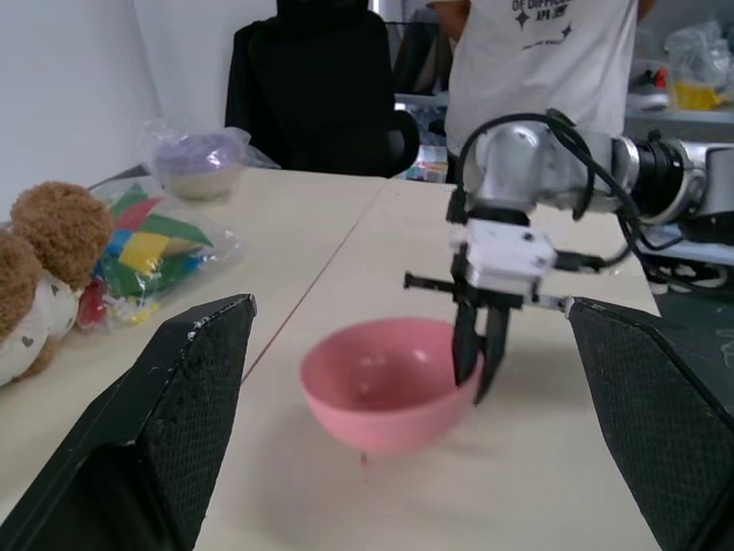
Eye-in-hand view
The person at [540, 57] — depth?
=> 35.3 inches
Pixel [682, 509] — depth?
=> 2.5 inches
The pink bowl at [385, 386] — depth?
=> 13.2 inches
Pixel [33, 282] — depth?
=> 12.2 inches
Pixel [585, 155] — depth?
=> 12.0 inches
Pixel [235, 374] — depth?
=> 3.5 inches
